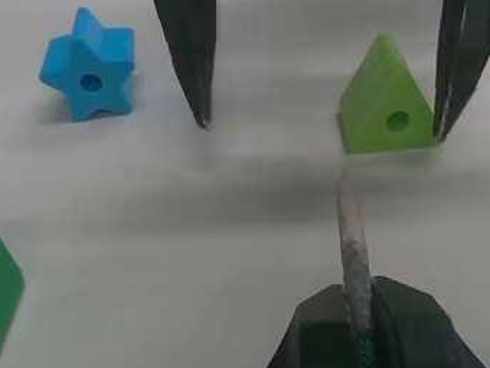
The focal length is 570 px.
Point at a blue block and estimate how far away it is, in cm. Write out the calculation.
Position in the image: (88, 62)
Endpoints: (86, 9), (86, 119)
Apparent size = 119 − 9 = 110 px
Actual size ≈ 4.0 cm
Depth = focal length × actual size ÷ apparent size = 570 × 4.0 ÷ 110 = 20.7 cm
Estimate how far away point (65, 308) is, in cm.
15.1
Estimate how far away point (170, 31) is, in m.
0.160
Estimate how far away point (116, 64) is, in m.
0.202
